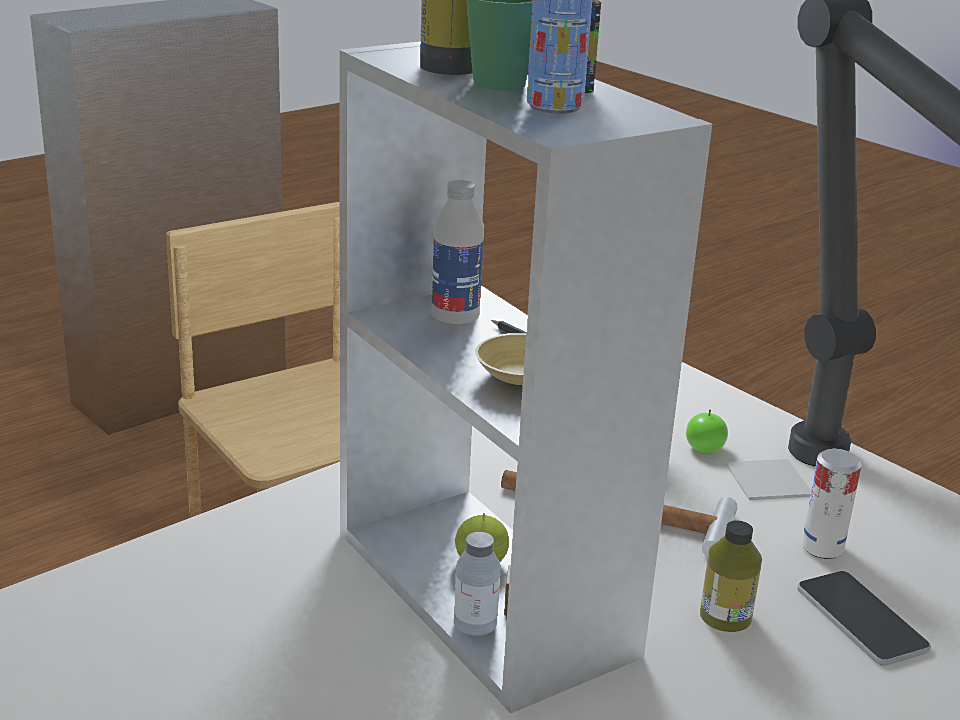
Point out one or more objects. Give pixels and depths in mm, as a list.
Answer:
- tile (768, 479): 1801 mm
- phone (864, 618): 1523 mm

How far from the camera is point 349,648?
144.4 centimetres

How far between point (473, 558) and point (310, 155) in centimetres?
478.7

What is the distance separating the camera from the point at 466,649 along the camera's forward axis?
1.425 meters

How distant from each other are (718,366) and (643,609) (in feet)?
9.442

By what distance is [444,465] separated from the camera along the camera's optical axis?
5.478 ft

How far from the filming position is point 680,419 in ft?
6.410

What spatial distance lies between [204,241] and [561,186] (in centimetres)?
179.8

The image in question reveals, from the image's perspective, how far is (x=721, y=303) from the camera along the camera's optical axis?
184.36 inches

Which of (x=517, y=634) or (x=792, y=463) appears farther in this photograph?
(x=792, y=463)

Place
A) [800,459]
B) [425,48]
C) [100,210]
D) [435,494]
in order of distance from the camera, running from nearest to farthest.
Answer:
[425,48] → [435,494] → [800,459] → [100,210]

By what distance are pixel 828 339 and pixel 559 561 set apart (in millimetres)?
644

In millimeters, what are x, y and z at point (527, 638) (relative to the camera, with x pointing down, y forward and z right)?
(283, 1329, 48)

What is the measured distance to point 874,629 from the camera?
1.505 metres

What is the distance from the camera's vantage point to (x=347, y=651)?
144.0 cm

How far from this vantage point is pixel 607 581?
53.68 inches

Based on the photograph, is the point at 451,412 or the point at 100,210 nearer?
the point at 451,412

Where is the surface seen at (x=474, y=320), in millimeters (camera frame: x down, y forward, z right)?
(-45, 1486, -6)
